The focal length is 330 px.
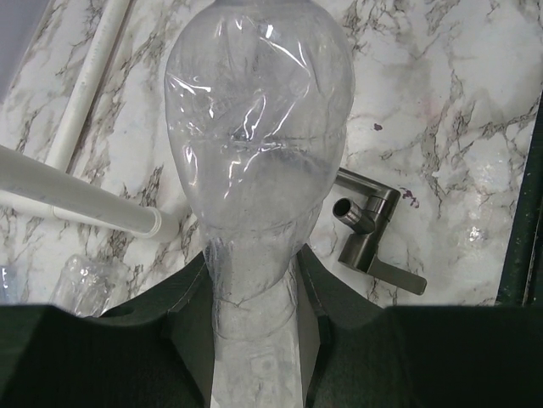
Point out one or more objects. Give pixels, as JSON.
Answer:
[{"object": "clear crumpled plastic bottle", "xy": [259, 144]}]

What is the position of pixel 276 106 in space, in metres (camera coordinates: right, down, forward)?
(0.000, -0.027, 0.087)

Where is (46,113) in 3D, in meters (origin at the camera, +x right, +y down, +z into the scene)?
(-0.340, -0.141, 0.490)

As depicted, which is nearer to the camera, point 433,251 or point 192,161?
point 192,161

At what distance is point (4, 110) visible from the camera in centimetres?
51.7

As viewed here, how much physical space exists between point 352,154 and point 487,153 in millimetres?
128

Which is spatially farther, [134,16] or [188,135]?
[134,16]

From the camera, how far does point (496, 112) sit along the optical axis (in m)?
0.324

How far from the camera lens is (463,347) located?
0.104ft

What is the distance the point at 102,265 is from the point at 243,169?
0.375m

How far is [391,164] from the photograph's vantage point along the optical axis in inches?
13.35

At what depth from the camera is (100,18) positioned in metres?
0.510

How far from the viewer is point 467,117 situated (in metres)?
0.330

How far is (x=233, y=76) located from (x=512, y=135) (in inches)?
13.07

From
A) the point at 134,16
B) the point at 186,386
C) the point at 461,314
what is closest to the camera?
the point at 461,314

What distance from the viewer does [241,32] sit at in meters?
0.087

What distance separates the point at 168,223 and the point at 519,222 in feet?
1.108

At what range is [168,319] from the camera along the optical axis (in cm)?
7.1
